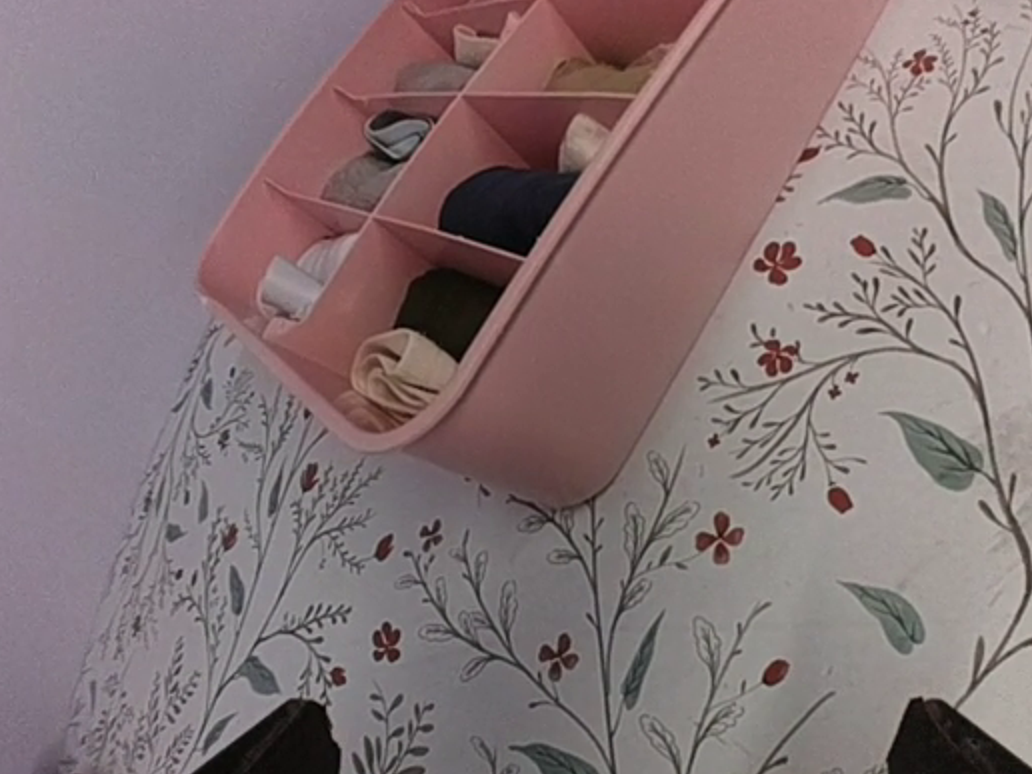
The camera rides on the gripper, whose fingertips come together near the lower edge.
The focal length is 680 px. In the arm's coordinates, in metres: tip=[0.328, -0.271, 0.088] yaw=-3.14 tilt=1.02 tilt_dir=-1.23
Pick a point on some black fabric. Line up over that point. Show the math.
Black fabric: pixel (447, 307)
Going straight down, the gripper lands at: (773, 738)
Gap right in the image: about -0.091 m
Gap up in the image: about 0.140 m
Image right, in the arm's axes = (cos(yaw), sin(yaw)) = (cos(-3.14), sin(-3.14)) = (-1.000, -0.002)
Image up, in the arm's axes = (-sin(yaw), cos(yaw)) = (0.002, -1.000)
Move = gap right * image right + gap up * image up = -0.091 * (-1.000, -0.002) + 0.140 * (0.002, -1.000) = (0.091, -0.140) m
Target = tip + move = (0.328, -0.271) + (0.091, -0.140) = (0.419, -0.411) m
Length of the move = sqrt(0.091^2 + (-0.140)^2) = 0.167 m
Lined up before the move (within 0.02 m)? 0.167 >= 0.02, so no
